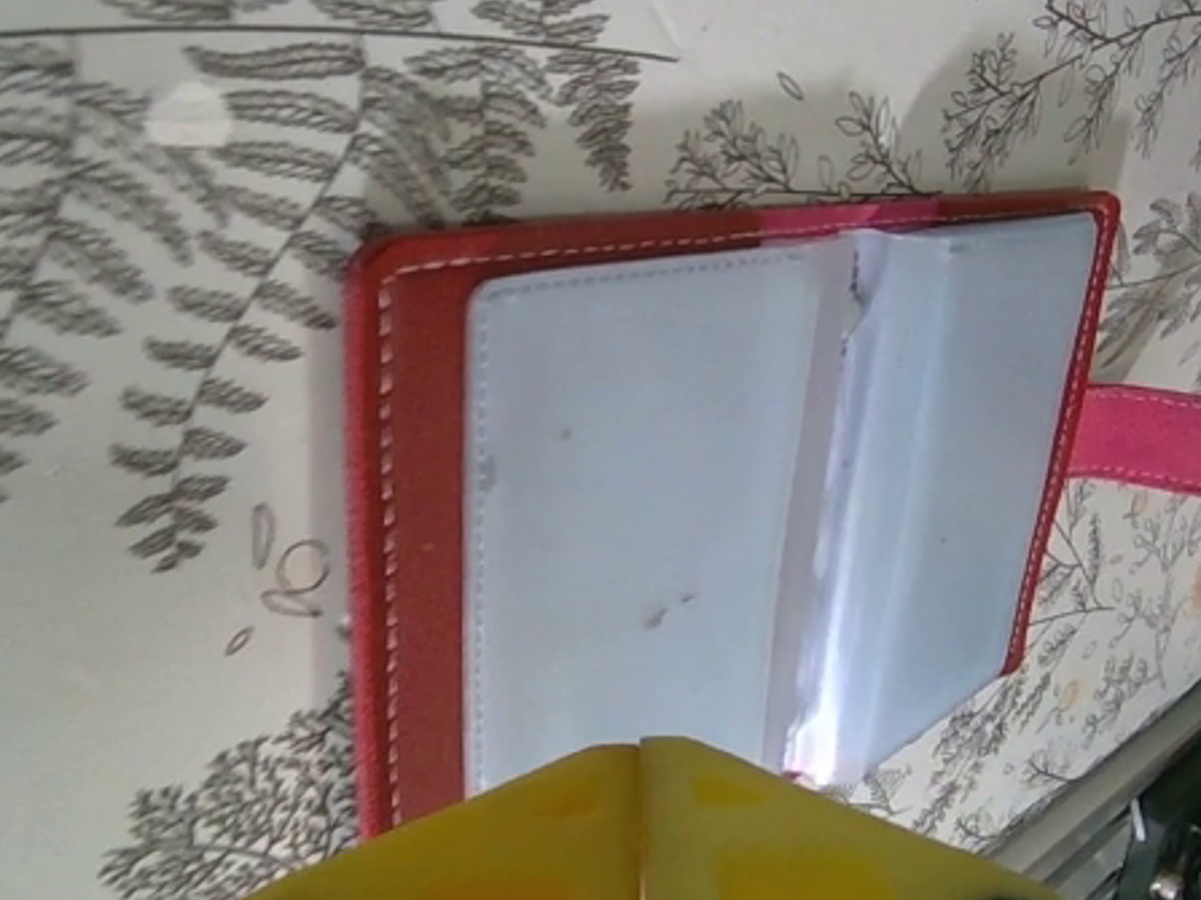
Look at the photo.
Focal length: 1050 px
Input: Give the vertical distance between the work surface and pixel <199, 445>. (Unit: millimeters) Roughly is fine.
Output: 0
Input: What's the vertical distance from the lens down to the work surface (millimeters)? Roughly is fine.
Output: 95
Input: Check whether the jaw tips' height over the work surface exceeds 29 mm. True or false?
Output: True
